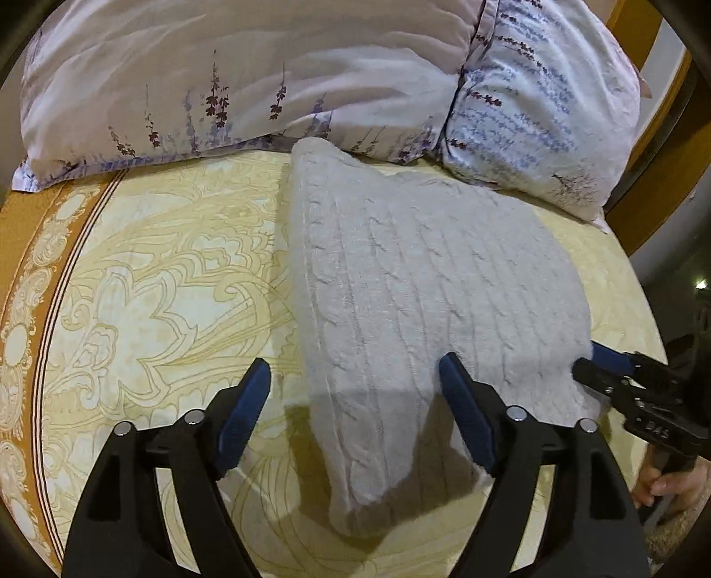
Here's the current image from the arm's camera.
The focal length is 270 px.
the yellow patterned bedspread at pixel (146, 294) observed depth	0.132 m.
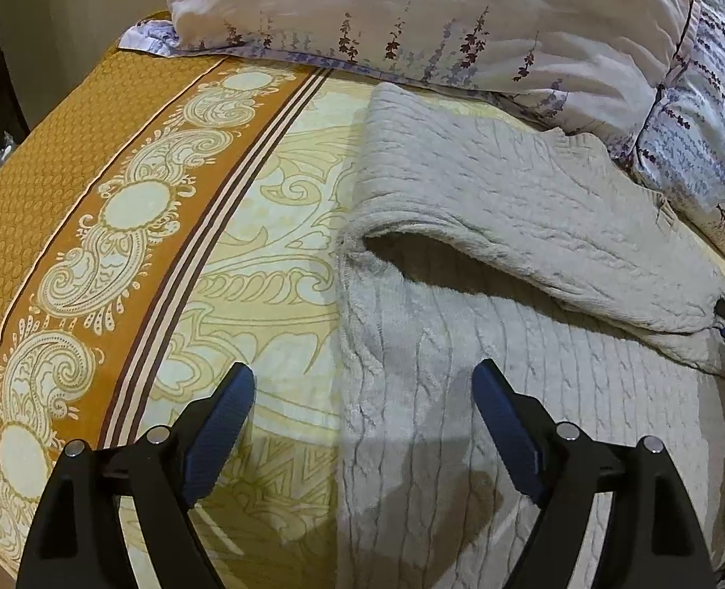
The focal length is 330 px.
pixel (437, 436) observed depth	0.112 m.
